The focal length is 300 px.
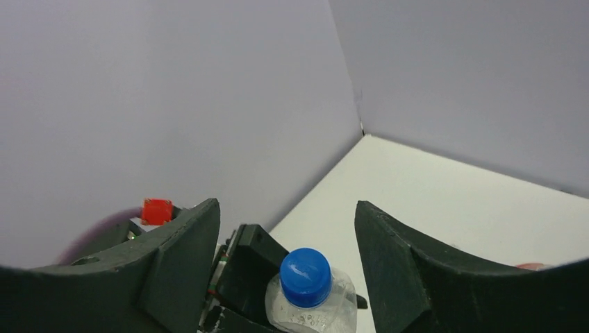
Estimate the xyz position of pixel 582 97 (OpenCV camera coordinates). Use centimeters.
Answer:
(52.8, -12.5, 54.2)

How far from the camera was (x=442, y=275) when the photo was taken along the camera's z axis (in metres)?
0.06

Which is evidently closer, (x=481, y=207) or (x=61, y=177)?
(x=61, y=177)

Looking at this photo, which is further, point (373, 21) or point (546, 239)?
point (373, 21)

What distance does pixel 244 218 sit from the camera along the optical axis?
81.4 cm

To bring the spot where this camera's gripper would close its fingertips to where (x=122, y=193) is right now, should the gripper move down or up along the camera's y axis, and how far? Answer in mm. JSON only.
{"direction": "down", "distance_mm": 34}

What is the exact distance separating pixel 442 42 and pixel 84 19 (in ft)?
2.22

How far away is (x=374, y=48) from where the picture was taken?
784 millimetres

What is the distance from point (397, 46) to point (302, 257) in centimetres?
70.2

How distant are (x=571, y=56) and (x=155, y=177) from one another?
2.607 feet

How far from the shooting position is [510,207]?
694 mm

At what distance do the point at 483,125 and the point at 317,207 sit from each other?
474 mm

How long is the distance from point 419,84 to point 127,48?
2.149ft

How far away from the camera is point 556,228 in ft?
2.06

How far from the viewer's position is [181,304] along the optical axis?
0.10m

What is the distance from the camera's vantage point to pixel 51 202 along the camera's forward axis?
1.661 ft

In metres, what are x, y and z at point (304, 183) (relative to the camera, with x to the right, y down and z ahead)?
(0.038, 0.054, 0.934)

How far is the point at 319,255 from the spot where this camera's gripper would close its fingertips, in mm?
47

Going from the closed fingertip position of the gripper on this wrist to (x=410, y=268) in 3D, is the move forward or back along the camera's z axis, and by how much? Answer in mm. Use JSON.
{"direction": "back", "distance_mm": 71}

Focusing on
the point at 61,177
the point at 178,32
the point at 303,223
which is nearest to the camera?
the point at 61,177

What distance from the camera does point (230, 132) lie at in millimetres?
699

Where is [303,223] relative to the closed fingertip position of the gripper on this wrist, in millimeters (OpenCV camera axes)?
(34, 146, 712)

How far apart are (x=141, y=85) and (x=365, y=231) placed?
21.50 inches

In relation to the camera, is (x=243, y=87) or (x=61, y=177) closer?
(x=61, y=177)

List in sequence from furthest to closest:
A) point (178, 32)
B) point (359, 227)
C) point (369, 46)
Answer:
point (369, 46) > point (178, 32) > point (359, 227)

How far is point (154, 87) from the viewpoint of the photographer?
0.56 meters

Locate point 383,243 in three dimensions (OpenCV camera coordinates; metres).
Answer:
(0.030, 0.026, 0.101)
